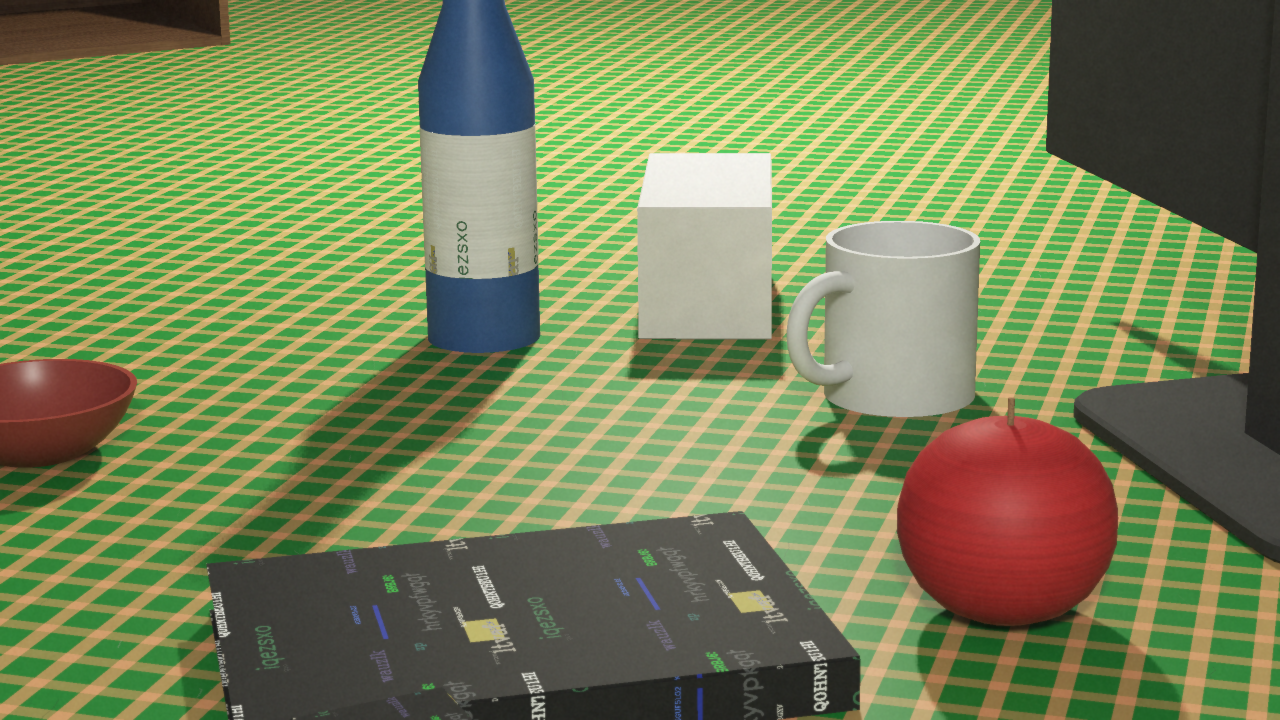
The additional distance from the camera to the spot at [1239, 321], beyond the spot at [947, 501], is 0.413 m.
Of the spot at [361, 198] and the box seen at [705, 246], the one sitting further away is the spot at [361, 198].
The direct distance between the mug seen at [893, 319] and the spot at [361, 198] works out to 0.561 m.
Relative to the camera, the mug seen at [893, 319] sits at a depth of 1.087 m.
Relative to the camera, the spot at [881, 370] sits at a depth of 1.096 m.
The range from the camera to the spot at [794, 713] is 0.793 m.
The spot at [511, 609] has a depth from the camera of 0.835 m.
